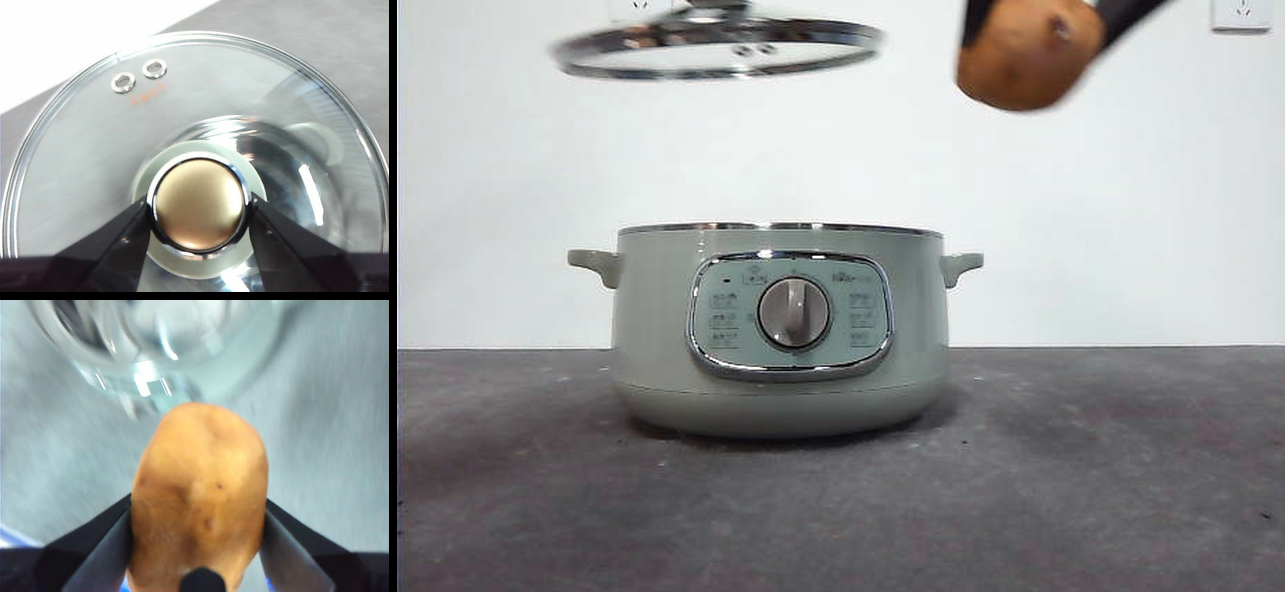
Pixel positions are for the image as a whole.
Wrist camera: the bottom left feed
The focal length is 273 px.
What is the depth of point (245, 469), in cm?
9.4
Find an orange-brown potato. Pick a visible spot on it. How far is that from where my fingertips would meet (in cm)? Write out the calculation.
Where the fingertips would meet: pixel (198, 497), depth ≈ 13.4 cm
Orange-brown potato: pixel (200, 489), depth ≈ 8.6 cm
Forward = object depth - fingertip depth = 8.6 - 13.4 = -4.8 cm
Right of the fingertips ≈ 0.1 cm
Down from the fingertips ≈ -1.2 cm
Straight-line distance = √(forward² + right² + down²) = √((-4.8)² + 0.1² + (-1.2)²) = 4.9 cm
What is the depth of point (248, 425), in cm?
11.1
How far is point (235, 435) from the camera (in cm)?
10.0
